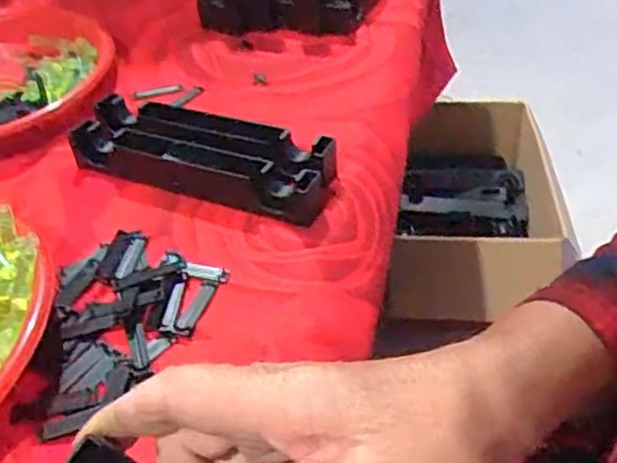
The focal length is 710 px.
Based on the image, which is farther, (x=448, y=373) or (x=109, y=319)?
(x=109, y=319)

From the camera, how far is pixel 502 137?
1291mm

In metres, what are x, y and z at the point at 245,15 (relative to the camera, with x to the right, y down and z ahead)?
(-0.060, -0.205, 0.672)

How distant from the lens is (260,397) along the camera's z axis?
231mm

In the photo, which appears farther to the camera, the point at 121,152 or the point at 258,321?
the point at 121,152

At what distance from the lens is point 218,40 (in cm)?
65.1

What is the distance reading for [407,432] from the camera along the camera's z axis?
0.222 metres

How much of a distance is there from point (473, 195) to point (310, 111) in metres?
0.693

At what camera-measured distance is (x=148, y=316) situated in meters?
0.404

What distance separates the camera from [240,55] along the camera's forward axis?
25.15 inches

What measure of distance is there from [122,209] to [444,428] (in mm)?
318

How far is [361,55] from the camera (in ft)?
2.141

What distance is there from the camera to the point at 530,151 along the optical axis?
4.329 feet

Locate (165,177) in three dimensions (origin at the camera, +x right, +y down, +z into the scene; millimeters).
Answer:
(-101, -38, 494)

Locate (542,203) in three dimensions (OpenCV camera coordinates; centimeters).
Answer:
(44.6, -5.4, 137.9)

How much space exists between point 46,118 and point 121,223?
0.424ft

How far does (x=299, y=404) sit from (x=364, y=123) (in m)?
0.364

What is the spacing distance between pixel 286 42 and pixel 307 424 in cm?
49.7

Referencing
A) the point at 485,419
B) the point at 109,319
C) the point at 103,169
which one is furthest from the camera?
the point at 103,169

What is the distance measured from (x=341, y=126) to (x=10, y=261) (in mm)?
266

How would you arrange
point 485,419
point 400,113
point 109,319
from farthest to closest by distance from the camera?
point 400,113 → point 109,319 → point 485,419

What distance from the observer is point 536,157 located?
4.307ft

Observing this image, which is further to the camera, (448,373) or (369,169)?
(369,169)
